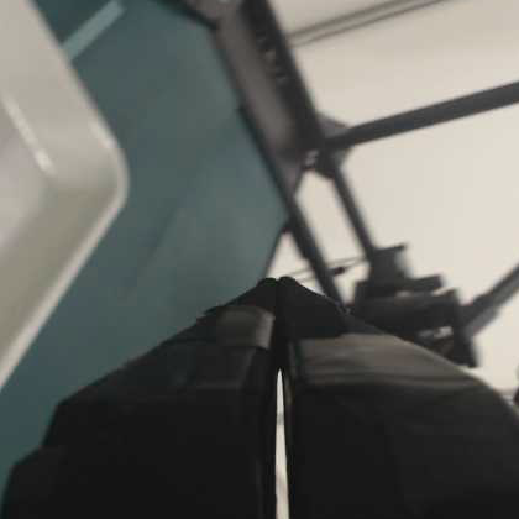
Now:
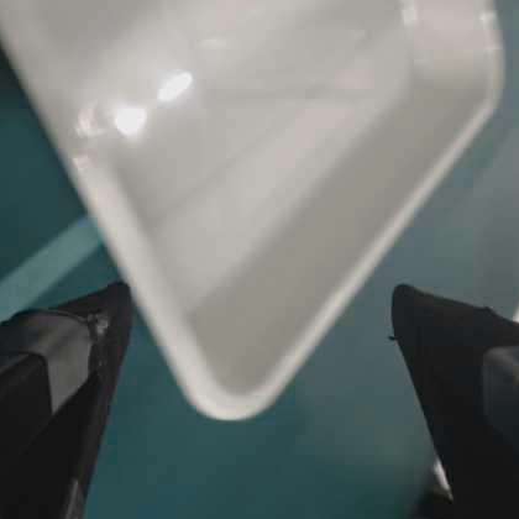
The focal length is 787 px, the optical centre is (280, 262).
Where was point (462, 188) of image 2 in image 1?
[133, 271]
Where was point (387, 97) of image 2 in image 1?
[21, 211]
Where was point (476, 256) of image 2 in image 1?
[167, 328]
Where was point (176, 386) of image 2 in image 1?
out of view
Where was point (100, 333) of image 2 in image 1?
on the gripper
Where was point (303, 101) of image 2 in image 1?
out of view
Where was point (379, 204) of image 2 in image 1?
[17, 311]
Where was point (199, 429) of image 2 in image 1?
out of view
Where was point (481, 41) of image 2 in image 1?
[98, 145]
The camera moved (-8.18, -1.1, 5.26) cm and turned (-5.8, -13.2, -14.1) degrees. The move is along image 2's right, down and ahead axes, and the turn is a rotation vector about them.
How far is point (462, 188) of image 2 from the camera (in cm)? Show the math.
Match in image 1: (133, 271)
Lens distortion: small
Without the rotation = (133, 271) rotated by (5.8, 13.2, 14.1) degrees = (326, 178)
Disparity in x = 326 − 462 = -136 px
Pixels from centre = 326 − 280 = 46 px
Depth = (focal length × move right − pixels from centre × move ahead) ÷ disparity = (787 × (-8.18) − 46 × 5.26) ÷ (-136) = (-6437.66 − 241.96) ÷ (-136) = -6679.62 ÷ (-136) = 49.1 cm
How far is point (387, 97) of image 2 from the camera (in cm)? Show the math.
Match in image 1: (21, 211)
Lens distortion: small
Without the rotation = (21, 211) rotated by (5.8, 13.2, 14.1) degrees = (236, 96)
Disparity in x = 236 − 387 = -151 px
Pixels from centre = 236 − 280 = -44 px
Depth = (focal length × move right − pixels from centre × move ahead) ÷ disparity = (787 × (-8.18) − (-44) × 5.26) ÷ (-151) = (-6437.66 − (-231.44)) ÷ (-151) = -6206.22 ÷ (-151) = 41.1 cm
